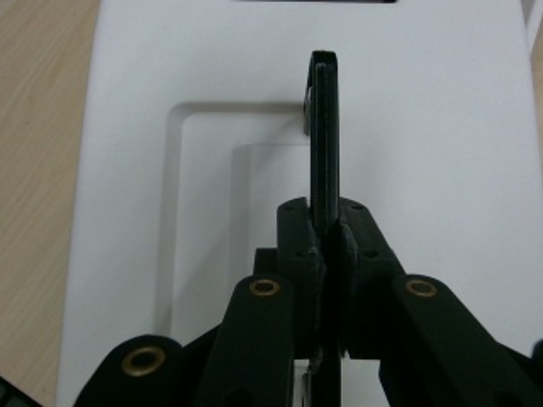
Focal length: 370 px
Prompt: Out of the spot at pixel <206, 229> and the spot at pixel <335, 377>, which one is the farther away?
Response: spot at pixel <206, 229>

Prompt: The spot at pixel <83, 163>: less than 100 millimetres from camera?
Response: No

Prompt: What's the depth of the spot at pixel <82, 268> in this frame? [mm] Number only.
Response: 123

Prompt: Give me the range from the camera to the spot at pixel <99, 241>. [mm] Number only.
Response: 126

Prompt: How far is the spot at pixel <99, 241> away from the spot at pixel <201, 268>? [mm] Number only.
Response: 35

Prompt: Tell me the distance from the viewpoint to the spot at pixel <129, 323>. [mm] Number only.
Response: 119

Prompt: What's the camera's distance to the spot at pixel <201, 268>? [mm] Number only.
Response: 129

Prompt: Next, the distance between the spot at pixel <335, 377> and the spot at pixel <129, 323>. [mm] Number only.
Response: 69

